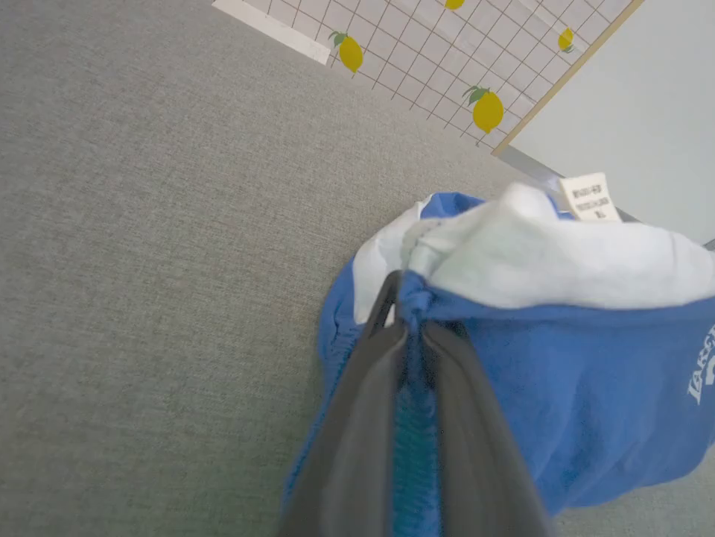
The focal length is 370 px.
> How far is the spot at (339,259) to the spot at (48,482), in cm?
About 13.4 centimeters apart.
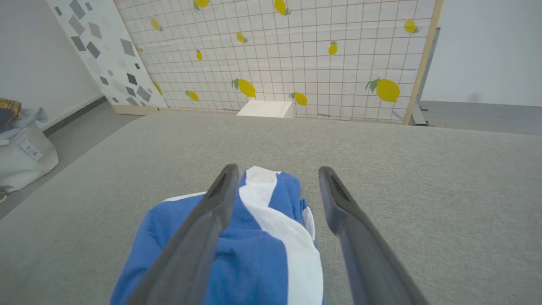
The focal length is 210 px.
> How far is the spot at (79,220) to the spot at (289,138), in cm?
About 33.2 centimeters apart.
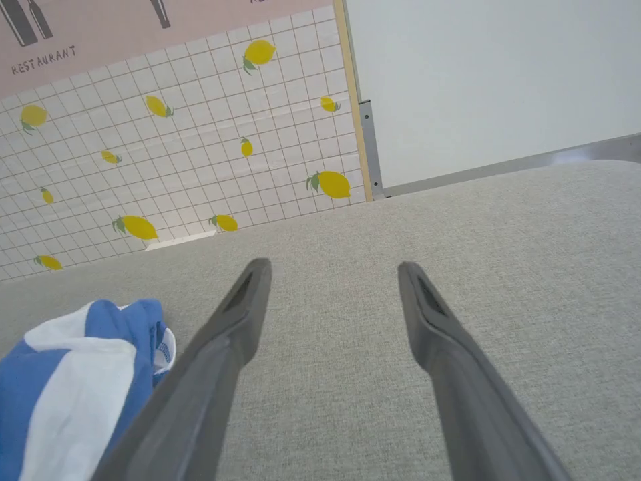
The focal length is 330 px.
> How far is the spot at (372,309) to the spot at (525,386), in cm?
About 10.3 centimeters apart.
